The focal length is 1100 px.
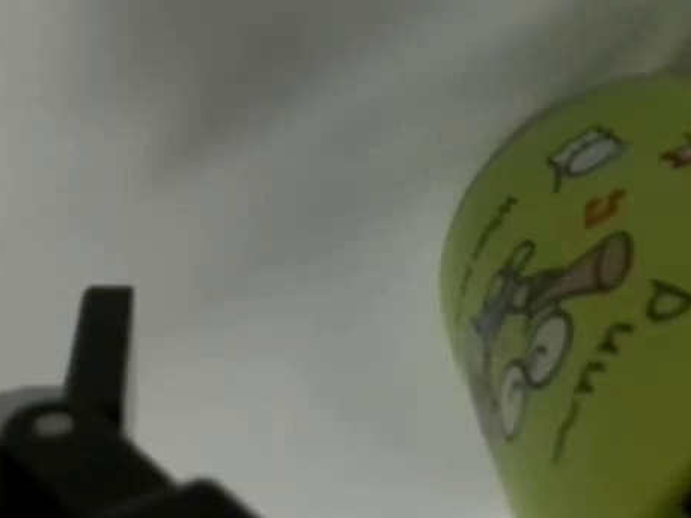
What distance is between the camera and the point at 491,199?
0.200 m

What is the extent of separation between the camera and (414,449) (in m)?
0.240

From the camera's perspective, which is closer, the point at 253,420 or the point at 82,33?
the point at 82,33

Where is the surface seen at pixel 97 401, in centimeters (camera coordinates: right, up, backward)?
(-2.9, -1.7, -12.6)

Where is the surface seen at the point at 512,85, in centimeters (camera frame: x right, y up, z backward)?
(3.0, 3.2, -20.6)

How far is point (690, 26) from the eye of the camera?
0.205 meters

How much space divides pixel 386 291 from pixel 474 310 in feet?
0.108

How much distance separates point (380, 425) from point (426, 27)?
8.5 centimetres

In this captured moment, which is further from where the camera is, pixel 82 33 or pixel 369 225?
pixel 369 225

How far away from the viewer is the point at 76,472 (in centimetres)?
11.0

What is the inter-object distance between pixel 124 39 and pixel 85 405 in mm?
90

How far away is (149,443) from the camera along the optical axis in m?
0.233

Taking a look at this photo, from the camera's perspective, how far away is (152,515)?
0.096 metres

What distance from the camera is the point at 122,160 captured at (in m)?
0.203

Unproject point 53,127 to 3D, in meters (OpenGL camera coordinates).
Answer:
(-0.054, 0.024, -0.198)

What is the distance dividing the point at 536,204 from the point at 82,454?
10.0 centimetres

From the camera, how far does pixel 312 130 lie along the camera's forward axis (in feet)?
0.672

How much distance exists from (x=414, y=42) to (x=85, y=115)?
61 mm

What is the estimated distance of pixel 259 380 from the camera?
228 millimetres

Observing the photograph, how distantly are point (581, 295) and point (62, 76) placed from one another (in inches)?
3.82
